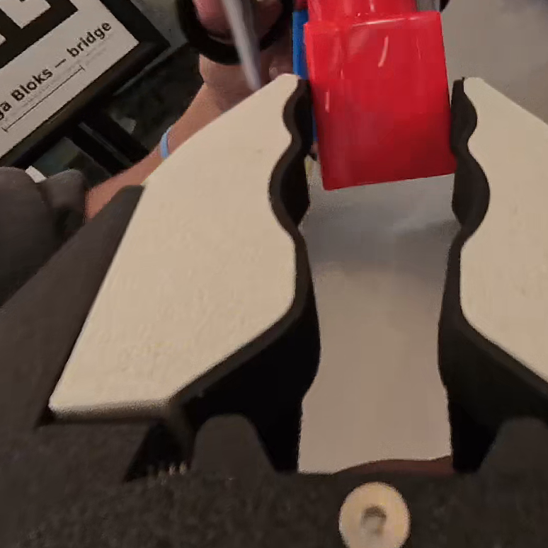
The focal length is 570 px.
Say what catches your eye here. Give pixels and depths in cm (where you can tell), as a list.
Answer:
- blue block (301, 44)
- red block (377, 109): 12.0 cm

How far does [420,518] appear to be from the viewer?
0.055 metres

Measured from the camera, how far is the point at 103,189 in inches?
18.27

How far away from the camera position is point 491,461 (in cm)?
6.1

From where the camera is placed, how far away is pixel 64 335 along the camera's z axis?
7.9cm

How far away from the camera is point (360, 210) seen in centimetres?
34.4

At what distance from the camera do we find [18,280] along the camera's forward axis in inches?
17.30
